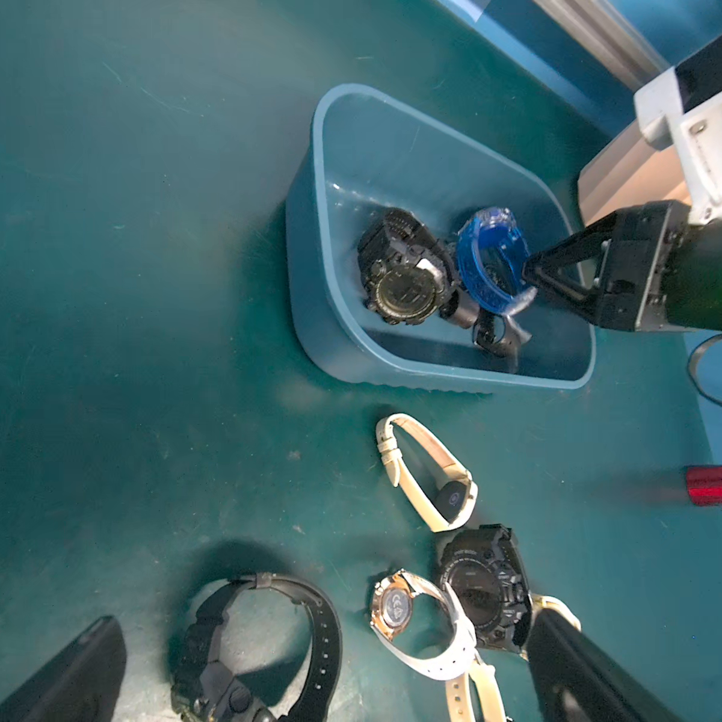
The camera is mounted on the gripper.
- What lateral and vertical jog brings the TCP onto the line toward the chunky black watch at (210, 695), in cm?
- Left by 4.5cm, down by 8.3cm.
- fingertips to the chunky black watch at (210, 695), forward component along the gripper's pointing direction only, in cm?
- 2.4cm.
